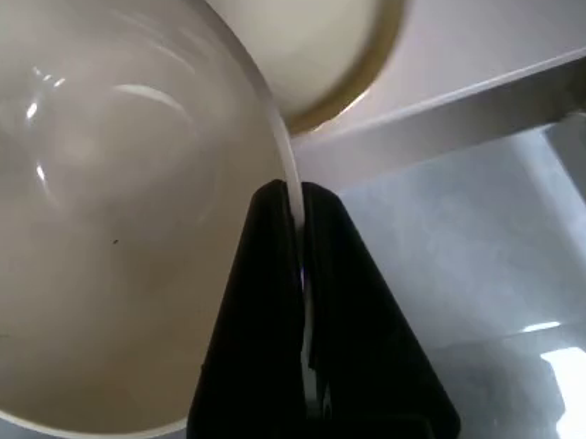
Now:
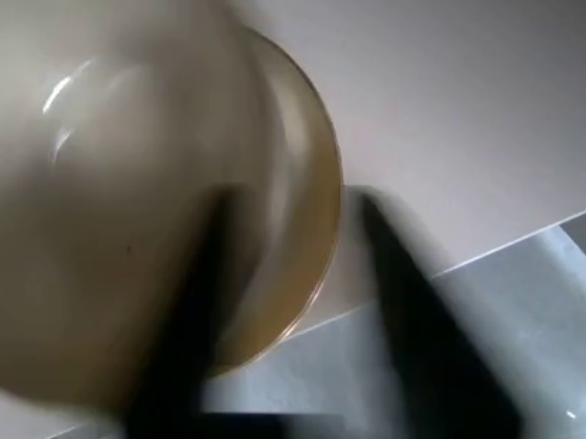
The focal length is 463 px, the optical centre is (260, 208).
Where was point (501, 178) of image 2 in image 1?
[518, 24]
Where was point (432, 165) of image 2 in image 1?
[468, 10]
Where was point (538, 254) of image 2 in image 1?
[526, 177]
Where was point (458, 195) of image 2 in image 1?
[483, 35]
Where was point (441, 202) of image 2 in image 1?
[469, 39]
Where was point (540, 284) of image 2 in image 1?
[522, 203]
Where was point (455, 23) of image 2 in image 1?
out of view
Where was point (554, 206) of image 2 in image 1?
[552, 48]
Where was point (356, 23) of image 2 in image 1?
out of view
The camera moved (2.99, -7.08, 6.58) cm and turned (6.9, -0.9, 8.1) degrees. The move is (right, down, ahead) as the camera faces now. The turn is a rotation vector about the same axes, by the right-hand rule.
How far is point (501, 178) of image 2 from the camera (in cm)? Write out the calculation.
Match in image 1: (518, 24)
Lens distortion: small
With the camera's turn undone = (518, 24) rotated by (-6.9, 0.9, -8.1) degrees = (492, 51)
Disparity in y = 51 - 178 = -127 px
Pixels from centre = 51 - 208 = -157 px
Depth = (focal length * move down - pixels from centre * move ahead) / disparity = (463 * (-7.08) - (-157) * 6.58) / (-127) = (-3278.04 - (-1033.06)) / (-127) = -2244.98 / (-127) = 17.7 cm
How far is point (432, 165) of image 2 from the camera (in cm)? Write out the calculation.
Match in image 1: (468, 10)
Lens distortion: small
With the camera's turn undone = (468, 10) rotated by (-6.9, 0.9, -8.1) degrees = (442, 46)
Disparity in y = 46 - 165 = -119 px
Pixels from centre = 46 - 208 = -162 px
Depth = (focal length * move down - pixels from centre * move ahead) / disparity = (463 * (-7.08) - (-162) * 6.58) / (-119) = (-3278.04 - (-1065.96)) / (-119) = -2212.08 / (-119) = 18.6 cm
